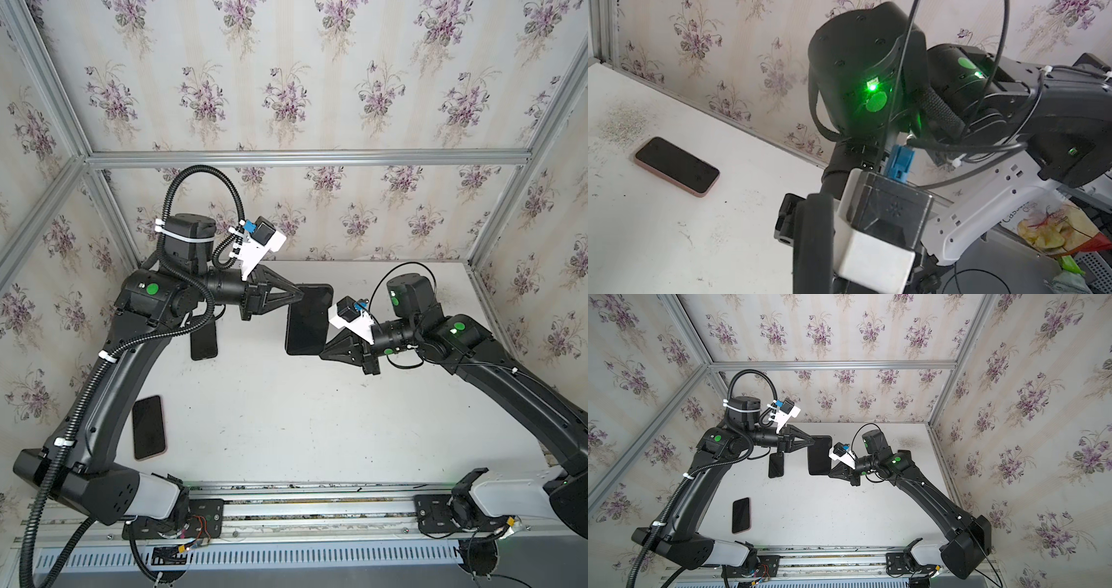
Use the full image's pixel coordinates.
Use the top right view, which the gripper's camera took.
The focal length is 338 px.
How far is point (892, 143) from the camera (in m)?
0.26
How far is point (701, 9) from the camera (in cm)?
74.1
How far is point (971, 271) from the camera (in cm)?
75.7
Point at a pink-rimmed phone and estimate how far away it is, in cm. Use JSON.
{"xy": [676, 166], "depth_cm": 64.7}
